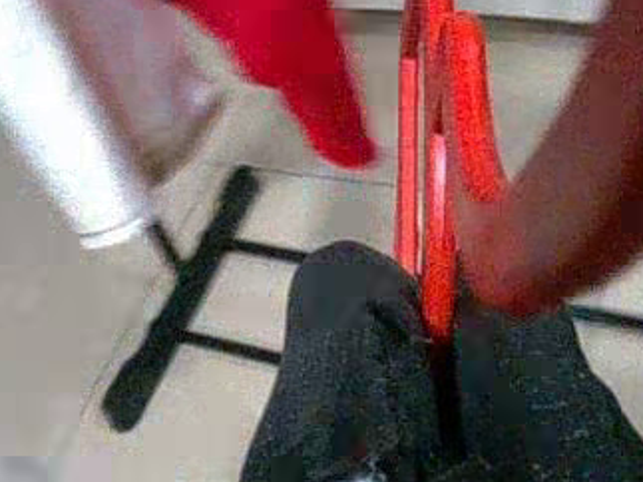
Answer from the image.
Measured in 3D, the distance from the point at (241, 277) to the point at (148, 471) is 0.261 metres.
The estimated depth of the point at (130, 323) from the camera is 1.037 metres.
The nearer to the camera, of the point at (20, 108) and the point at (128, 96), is the point at (20, 108).
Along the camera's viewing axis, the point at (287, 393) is 0.069 metres out.
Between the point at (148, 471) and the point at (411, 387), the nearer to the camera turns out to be the point at (411, 387).
